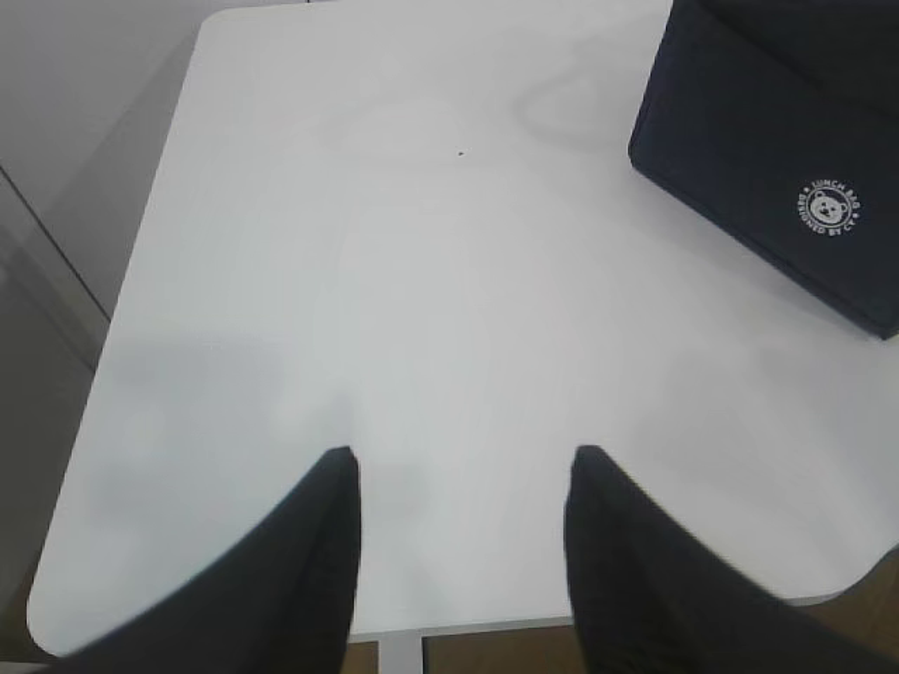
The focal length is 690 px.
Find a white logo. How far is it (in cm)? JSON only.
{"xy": [829, 207], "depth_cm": 35.5}
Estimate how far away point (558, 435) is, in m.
0.35
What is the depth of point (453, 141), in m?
0.50
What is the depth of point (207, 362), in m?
0.39
